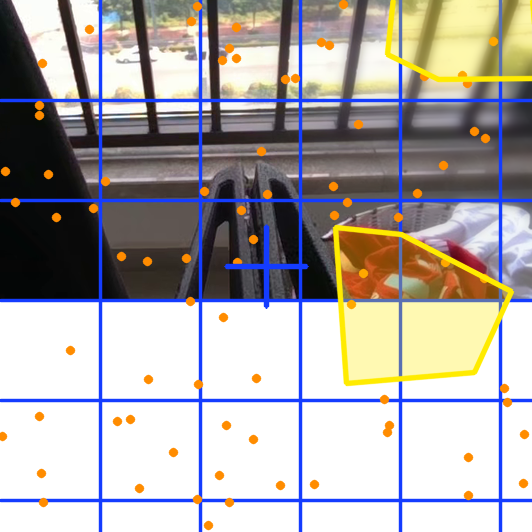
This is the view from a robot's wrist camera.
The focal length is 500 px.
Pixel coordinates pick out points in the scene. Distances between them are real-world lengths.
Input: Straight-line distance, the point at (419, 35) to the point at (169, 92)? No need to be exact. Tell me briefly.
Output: ~47 cm
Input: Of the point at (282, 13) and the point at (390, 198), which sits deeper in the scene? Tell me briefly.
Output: The point at (390, 198) is more distant.
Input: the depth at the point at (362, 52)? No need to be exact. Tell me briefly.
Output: Depth: 98 cm.
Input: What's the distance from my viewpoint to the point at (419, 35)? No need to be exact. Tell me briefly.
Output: Roughly 95 cm from the viewpoint.
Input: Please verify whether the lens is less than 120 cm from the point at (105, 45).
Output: Yes.
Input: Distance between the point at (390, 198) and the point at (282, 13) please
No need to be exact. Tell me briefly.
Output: I'd say 42 cm.
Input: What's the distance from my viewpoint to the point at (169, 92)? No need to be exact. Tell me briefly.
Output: Its depth is about 100 cm.
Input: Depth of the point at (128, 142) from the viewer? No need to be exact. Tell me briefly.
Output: About 100 cm.
